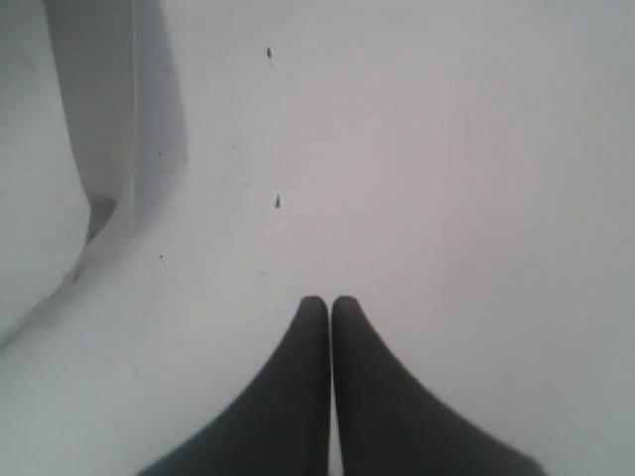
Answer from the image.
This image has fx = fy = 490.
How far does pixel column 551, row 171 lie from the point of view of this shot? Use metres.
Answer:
roughly 0.200 m
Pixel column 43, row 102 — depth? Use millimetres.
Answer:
roughly 195 mm
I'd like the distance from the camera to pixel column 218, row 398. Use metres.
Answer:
roughly 0.217 m
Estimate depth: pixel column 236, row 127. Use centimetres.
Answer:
roughly 19.8 cm
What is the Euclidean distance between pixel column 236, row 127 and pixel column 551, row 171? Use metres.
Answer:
roughly 0.129 m
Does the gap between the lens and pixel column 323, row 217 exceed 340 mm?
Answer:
nope
